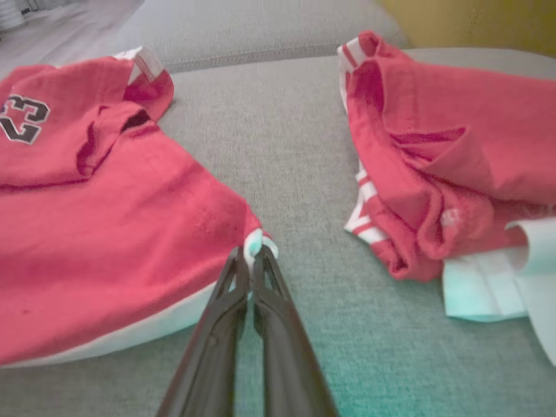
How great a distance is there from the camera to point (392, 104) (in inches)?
5.86

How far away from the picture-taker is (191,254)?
11.2 cm

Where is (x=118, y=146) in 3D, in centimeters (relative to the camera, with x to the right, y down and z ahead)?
(-9.0, -3.5, 15.6)

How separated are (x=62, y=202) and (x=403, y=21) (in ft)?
2.029

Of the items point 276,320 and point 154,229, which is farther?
point 154,229

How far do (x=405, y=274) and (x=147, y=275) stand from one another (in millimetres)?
103

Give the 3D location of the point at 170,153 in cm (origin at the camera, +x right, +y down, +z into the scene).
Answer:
(-5.4, -2.8, 14.1)

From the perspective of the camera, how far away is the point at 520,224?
0.383ft

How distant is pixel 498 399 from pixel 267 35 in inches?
19.87

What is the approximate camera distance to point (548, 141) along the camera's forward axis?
0.147m

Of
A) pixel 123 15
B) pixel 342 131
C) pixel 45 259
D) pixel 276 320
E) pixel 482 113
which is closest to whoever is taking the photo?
pixel 276 320

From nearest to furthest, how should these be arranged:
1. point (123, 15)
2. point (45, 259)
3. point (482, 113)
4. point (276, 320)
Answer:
point (276, 320) → point (45, 259) → point (482, 113) → point (123, 15)

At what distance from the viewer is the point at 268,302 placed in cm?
7.4

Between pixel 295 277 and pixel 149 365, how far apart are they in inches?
2.68

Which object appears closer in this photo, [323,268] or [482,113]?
[323,268]

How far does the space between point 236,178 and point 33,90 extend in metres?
0.150

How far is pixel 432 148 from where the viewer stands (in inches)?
4.96

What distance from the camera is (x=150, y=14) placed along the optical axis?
55.2cm

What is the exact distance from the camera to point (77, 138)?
0.157 meters

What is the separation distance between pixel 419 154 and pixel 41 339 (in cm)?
17.1

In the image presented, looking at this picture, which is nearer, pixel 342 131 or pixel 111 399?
pixel 111 399

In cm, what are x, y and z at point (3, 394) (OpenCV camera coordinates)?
(-10.6, 7.2, 9.1)

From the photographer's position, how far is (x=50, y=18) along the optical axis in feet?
8.041
